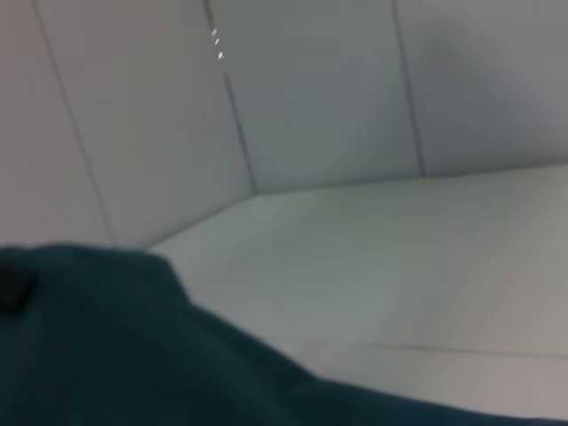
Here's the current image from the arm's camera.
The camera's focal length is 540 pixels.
The camera's distance to the spot at pixel (55, 32) comes out to eight hundred forty-one millimetres.
Looking at the spot at pixel (120, 169) and the spot at pixel (424, 319), what sits nearer the lens is the spot at pixel (424, 319).
The camera's distance to the spot at pixel (97, 238) comes out to eight hundred ninety millimetres.
Relative to the spot at pixel (470, 392), the spot at pixel (243, 312) is further back by two hundred twenty-three millimetres.
The depth at the spot at pixel (248, 213) is one thousand sixty-three millimetres.
In the real scene, the spot at pixel (470, 392) and the spot at pixel (248, 213) are separated by seven hundred fifty-eight millimetres, point to point.
